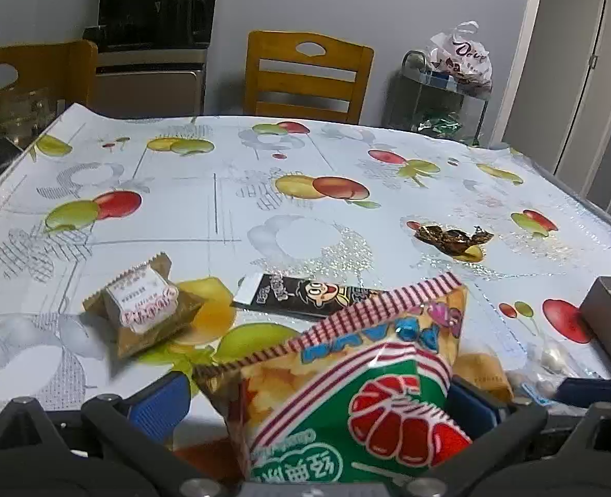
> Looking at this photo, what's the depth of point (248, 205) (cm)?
35.2 cm.
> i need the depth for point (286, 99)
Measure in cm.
133.2 cm.
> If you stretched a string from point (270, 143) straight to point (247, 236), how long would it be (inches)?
9.5 in.
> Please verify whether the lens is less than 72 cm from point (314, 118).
No.
